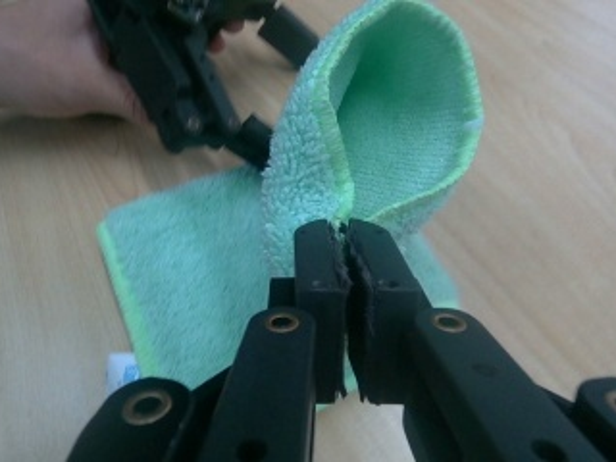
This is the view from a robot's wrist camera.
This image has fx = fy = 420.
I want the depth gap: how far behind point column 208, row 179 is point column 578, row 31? 6.6 centimetres
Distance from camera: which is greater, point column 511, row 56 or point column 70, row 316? Point column 511, row 56
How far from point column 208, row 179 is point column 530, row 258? 17.0 centimetres
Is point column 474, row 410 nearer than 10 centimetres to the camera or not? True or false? True
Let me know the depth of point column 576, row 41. 29.1 centimetres
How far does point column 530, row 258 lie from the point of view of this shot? 20.4 centimetres
